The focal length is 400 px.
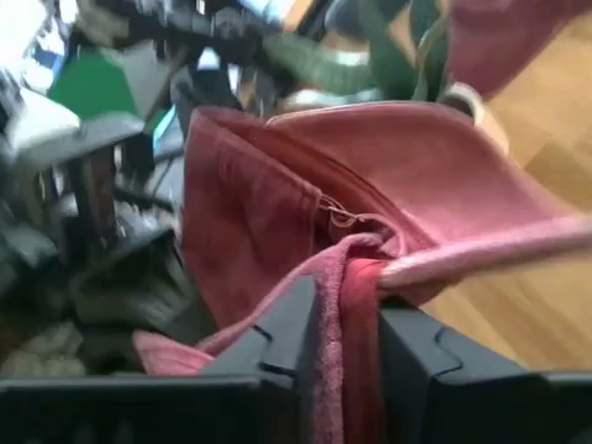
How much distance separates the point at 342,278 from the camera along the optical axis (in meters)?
0.103

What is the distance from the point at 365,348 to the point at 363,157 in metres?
0.093

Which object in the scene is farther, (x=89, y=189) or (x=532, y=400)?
(x=89, y=189)

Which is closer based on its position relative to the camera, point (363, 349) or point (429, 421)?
point (429, 421)

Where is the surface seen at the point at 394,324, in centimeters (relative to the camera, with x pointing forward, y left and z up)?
(7.7, -1.9, -2.0)

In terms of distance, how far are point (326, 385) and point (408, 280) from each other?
30mm

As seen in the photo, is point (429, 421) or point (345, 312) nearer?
point (429, 421)

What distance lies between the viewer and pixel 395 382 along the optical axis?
7.8 centimetres

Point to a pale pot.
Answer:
(492, 121)

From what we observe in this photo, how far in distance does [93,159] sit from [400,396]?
0.182m

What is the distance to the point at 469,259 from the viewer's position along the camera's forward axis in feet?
0.295

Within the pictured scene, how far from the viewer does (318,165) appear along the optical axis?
0.158 meters

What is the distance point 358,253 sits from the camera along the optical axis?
0.114 m

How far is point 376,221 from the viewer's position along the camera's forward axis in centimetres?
13.3

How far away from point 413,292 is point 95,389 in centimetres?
7.4

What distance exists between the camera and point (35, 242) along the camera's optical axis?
0.653 ft

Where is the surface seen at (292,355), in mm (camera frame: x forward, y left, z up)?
(64, 0, -21)

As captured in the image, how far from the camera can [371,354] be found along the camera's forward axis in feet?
0.284
